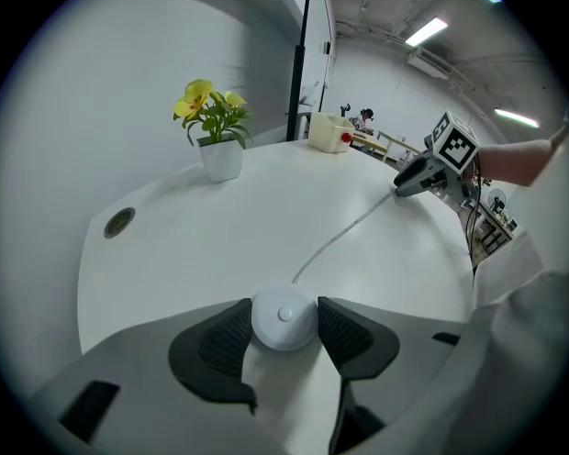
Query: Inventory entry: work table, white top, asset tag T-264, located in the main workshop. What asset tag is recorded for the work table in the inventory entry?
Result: The recorded asset tag is T-264.
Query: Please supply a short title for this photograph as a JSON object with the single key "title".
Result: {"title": "Two Grippers at Work over a White Table"}
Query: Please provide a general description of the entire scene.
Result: A gripper with dark, ridged fingers holds a round white object above a white table, and a pale cord or strip extends from the object toward a second gripper bearing a black-and-white marker. A potted plant with yellow flowers and a cream-coloured container stand toward the far side of the table. Further work tables and bright ceiling lights are visible in the room beyond.
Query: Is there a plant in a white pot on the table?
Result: Yes, there is.
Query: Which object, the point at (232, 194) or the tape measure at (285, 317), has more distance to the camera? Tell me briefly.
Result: The point at (232, 194) is farther.
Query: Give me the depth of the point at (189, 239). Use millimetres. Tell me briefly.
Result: 146 mm from the camera.
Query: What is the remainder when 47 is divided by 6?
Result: The remainder when 47 is divided by 6 is 5.
